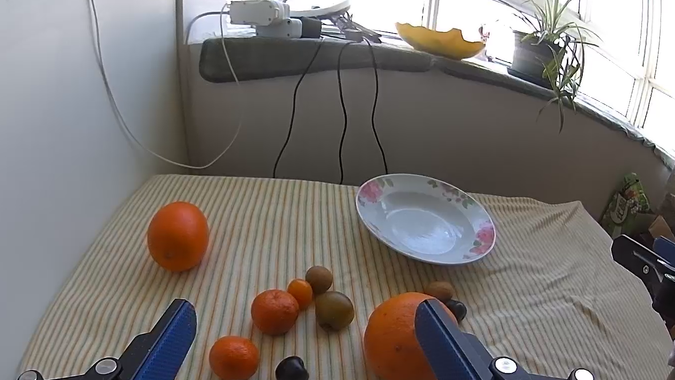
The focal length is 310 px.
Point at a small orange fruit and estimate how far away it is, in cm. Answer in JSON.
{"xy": [273, 311], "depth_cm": 23.7}
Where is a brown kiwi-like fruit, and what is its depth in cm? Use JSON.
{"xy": [320, 279], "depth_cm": 28.2}
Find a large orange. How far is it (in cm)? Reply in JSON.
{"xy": [179, 227], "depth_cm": 27.4}
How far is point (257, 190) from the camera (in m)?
0.426
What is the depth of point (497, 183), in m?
0.604
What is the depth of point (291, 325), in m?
0.244
